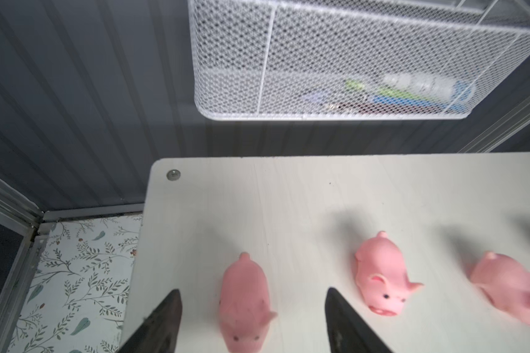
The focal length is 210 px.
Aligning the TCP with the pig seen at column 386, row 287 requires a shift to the right.
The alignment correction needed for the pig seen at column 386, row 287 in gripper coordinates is 86 mm to the right and 29 mm down.
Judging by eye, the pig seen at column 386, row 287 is 134 mm from the camera.
